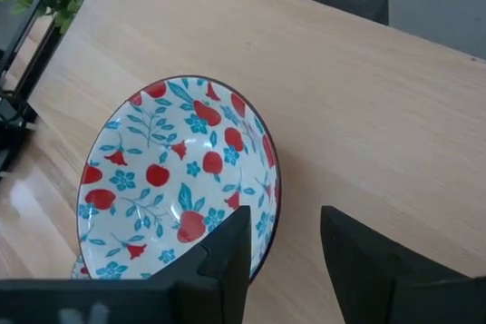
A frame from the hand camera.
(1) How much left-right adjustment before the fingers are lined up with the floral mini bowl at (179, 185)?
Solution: Left: 5.6 centimeters.
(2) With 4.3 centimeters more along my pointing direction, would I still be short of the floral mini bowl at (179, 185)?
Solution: Yes.
